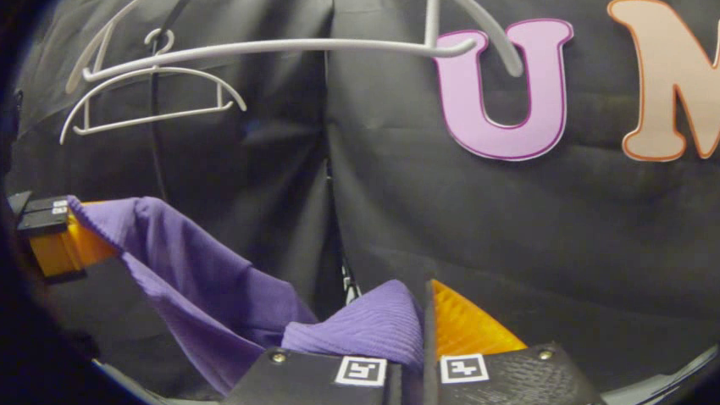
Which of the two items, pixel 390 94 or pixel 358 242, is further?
pixel 358 242

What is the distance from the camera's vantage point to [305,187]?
2.552ft

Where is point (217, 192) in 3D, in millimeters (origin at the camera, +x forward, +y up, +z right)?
(602, 16, -354)

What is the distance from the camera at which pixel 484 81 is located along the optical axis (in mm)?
432

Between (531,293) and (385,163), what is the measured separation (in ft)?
1.61

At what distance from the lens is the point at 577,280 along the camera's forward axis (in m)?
0.39

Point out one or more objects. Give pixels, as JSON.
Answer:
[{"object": "purple garment", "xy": [207, 280]}, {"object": "smaller hanger", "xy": [157, 106]}]

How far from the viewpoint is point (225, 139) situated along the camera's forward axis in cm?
58.1

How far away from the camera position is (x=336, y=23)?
2.038ft

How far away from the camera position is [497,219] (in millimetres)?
490

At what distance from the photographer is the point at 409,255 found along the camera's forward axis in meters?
0.69

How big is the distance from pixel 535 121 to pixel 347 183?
545 mm

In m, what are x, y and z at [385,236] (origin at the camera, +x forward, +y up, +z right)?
(0.740, -0.108, 0.069)

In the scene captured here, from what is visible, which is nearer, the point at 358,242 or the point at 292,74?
the point at 292,74

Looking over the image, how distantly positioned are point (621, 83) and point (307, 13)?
2.583 feet

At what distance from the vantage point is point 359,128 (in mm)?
695

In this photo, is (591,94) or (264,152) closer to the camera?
(591,94)

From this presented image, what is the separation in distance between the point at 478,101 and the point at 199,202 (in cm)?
67.3
